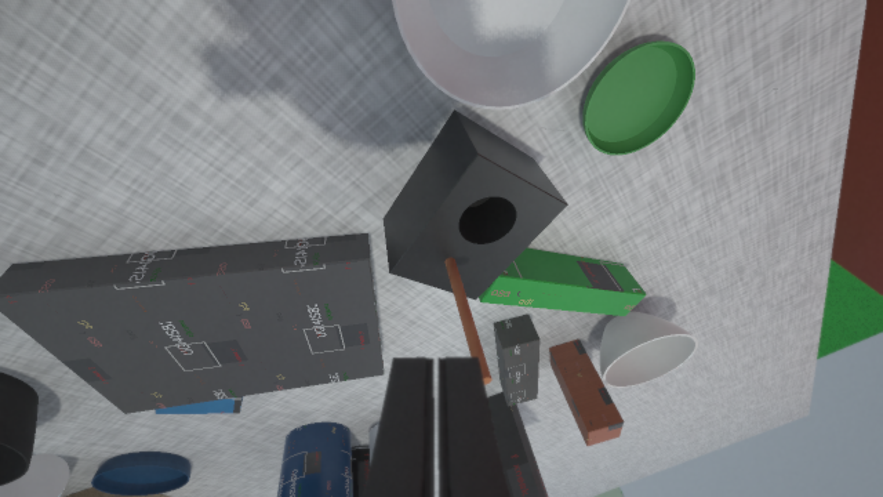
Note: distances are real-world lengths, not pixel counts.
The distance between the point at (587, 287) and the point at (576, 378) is 13.4 cm.
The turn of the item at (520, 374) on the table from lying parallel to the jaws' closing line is 80 degrees.
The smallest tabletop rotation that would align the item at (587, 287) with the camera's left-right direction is 20 degrees.
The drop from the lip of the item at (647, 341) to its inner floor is 3.8 cm.
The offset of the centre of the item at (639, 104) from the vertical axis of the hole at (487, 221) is 9.9 cm.
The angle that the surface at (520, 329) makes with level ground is 90 degrees.
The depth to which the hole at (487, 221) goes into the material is 3.3 cm.
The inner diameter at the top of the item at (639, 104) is 5.8 cm.
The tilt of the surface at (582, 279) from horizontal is 89 degrees.
